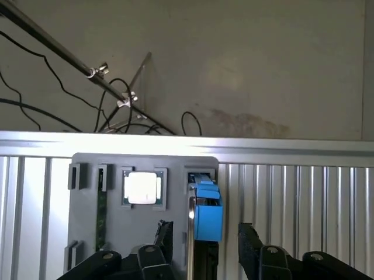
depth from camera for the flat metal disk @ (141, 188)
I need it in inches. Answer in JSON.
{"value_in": 12.1}
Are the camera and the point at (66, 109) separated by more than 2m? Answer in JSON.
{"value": false}
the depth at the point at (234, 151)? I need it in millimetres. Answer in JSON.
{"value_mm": 332}
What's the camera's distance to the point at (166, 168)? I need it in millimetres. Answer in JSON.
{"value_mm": 321}
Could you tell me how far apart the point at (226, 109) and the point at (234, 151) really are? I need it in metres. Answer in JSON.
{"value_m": 0.882}
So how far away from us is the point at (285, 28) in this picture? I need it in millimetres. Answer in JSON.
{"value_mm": 1224}
